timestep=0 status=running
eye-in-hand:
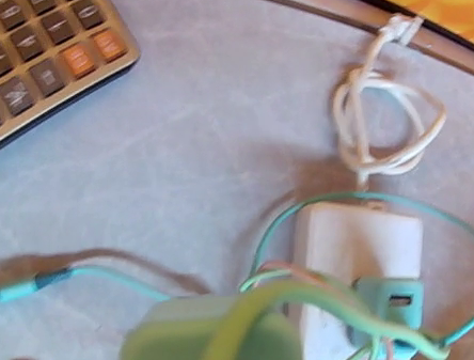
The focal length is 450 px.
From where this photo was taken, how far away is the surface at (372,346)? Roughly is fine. 23 cm
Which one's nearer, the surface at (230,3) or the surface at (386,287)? the surface at (386,287)
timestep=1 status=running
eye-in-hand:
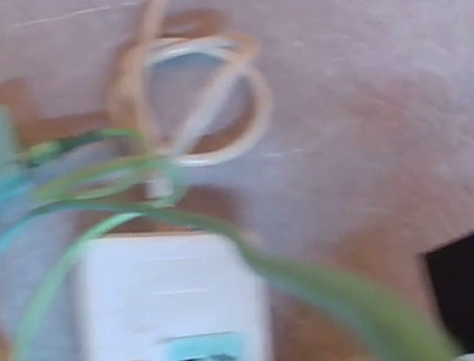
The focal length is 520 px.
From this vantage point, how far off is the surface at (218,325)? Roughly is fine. 21 cm
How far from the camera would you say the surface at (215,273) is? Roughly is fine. 22 cm
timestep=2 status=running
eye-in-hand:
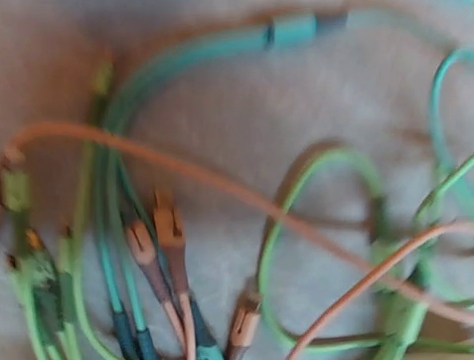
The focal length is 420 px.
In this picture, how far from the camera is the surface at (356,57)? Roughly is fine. 18 cm
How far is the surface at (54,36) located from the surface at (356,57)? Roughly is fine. 13 cm
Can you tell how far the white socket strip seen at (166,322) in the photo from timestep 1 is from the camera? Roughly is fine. 21 cm
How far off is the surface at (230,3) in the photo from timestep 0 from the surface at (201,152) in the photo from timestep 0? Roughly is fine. 10 cm
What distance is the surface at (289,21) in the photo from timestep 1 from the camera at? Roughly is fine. 30 cm
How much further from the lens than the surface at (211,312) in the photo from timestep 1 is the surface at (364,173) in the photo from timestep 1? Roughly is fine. 7 cm
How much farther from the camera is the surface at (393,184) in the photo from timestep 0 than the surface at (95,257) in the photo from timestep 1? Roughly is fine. 11 cm
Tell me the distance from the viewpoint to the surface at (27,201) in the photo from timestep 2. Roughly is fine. 14 cm
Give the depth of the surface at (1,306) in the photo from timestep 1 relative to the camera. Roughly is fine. 22 cm
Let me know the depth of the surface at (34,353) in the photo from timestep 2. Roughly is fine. 14 cm
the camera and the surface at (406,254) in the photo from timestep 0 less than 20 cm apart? no
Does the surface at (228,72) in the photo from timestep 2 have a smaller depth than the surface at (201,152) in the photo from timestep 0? yes
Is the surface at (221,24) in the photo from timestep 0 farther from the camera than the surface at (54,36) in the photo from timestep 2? yes
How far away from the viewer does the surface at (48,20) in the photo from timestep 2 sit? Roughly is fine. 15 cm
